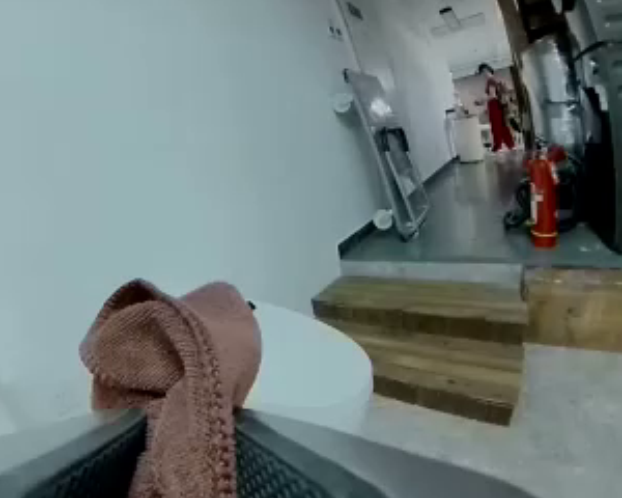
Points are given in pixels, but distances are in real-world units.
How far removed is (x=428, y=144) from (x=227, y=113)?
3.178m

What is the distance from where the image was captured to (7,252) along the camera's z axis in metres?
0.559

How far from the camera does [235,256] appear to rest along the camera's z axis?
50.39 inches

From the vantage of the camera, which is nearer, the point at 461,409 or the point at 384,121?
the point at 461,409

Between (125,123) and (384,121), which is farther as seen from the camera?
(384,121)

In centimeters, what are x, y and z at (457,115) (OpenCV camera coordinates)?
(225.5, -191.2, 465.4)

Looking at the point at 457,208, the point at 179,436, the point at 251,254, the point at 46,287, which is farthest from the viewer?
the point at 457,208

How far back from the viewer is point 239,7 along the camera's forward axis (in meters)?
1.387

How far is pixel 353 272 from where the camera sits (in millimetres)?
1977

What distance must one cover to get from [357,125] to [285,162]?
1027 mm

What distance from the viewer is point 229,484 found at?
73mm

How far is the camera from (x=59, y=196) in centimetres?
68.7

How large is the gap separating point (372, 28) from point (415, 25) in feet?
6.010

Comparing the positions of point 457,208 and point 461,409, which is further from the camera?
point 457,208

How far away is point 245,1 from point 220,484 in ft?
6.479

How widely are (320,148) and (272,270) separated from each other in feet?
2.786

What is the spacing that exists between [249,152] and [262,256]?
1.565 feet

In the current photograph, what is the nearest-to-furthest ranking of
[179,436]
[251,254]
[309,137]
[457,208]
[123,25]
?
1. [179,436]
2. [123,25]
3. [251,254]
4. [309,137]
5. [457,208]

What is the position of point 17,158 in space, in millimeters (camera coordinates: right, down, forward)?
(-775, -264, 580)

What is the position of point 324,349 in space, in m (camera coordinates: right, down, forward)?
(0.044, 0.267, 0.850)

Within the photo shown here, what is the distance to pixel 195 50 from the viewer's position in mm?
1138

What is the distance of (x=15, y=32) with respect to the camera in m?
0.542

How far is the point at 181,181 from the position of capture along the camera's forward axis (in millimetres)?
1063
